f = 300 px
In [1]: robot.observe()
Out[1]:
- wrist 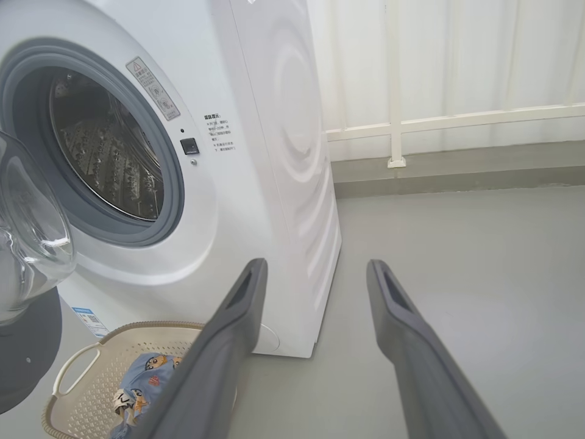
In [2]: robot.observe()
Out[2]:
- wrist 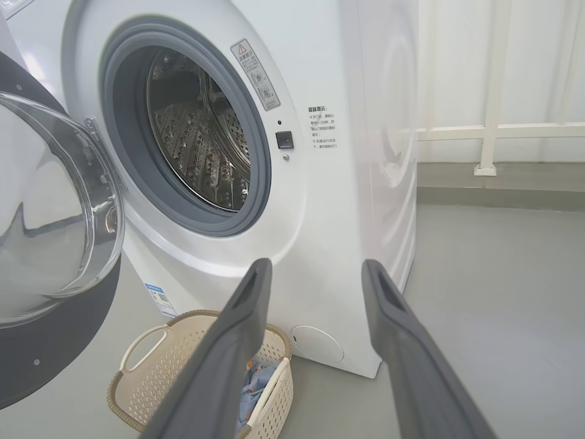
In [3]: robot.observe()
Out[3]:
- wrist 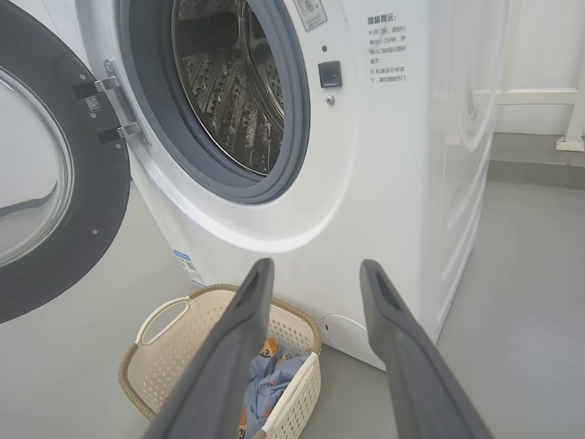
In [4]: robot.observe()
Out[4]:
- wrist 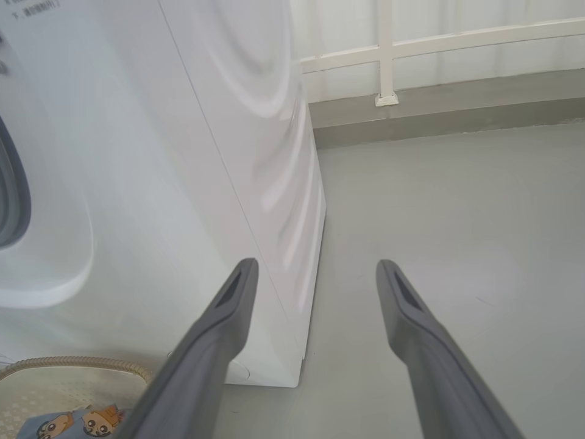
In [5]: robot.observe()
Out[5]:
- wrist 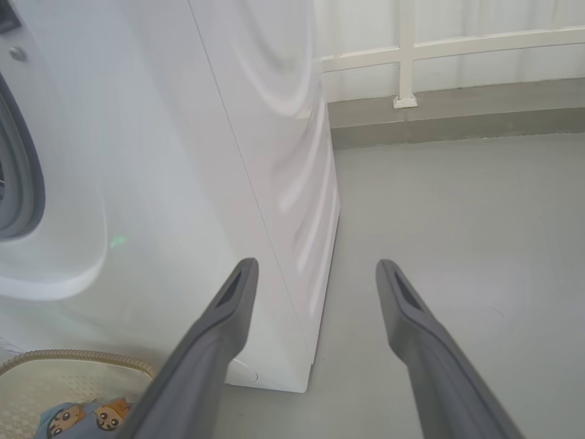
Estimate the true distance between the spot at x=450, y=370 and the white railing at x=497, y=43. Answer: roughly 107.6cm
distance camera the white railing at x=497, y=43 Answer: I'd say 83.0cm.
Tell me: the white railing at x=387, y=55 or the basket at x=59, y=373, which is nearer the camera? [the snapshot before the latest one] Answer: the basket
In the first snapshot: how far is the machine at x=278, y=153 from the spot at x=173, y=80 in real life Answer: My estimate is 16.7cm.
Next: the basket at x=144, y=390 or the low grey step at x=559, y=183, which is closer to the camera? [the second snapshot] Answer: The basket is in front.
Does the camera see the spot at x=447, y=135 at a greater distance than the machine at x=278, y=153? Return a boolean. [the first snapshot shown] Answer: True
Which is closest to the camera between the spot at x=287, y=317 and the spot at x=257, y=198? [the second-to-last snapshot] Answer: It looks like the spot at x=257, y=198 is nearer.
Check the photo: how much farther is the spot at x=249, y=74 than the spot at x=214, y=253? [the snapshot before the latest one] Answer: 7.1cm.
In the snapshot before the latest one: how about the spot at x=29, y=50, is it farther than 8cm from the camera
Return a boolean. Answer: True
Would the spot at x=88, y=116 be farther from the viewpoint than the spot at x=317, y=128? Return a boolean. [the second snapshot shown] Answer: True
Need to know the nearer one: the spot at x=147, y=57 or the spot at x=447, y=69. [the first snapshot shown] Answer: The spot at x=147, y=57 is closest.
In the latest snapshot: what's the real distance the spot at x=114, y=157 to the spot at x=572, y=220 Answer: roughly 73.8cm
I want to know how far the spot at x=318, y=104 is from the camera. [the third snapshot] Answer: 31.2cm, roughly.
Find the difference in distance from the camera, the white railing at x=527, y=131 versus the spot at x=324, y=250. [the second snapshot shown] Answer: Looks like 54.4cm.
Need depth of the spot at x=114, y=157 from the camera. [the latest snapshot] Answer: 19.0cm from the camera.
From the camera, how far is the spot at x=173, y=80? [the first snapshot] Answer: I'd say 36.9cm.
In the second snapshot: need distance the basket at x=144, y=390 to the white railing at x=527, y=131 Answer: Somewhere around 129.2cm.
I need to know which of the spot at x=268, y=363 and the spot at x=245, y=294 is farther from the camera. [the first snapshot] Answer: The spot at x=268, y=363 is further.
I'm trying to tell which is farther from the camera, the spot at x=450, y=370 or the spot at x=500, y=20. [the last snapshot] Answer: Probably the spot at x=500, y=20.
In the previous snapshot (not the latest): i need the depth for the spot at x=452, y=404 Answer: Estimated at 5.6cm.
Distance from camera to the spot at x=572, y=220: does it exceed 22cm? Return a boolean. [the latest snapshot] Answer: True
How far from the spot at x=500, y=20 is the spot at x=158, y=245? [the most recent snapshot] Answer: About 107.1cm, straight-line.
